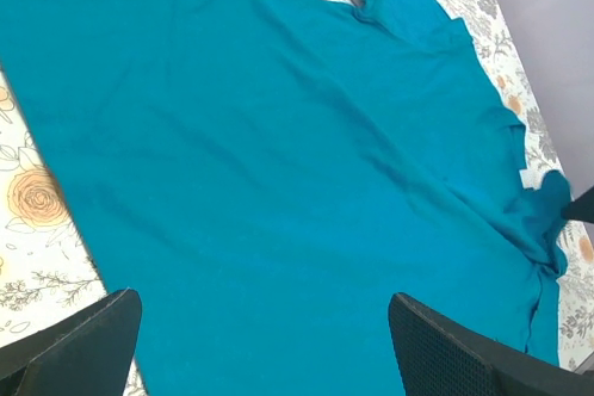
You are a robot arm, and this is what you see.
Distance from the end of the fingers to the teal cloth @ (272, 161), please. 26.3 centimetres.
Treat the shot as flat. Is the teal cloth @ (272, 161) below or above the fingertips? Above.
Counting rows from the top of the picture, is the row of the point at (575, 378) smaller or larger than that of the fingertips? Larger.
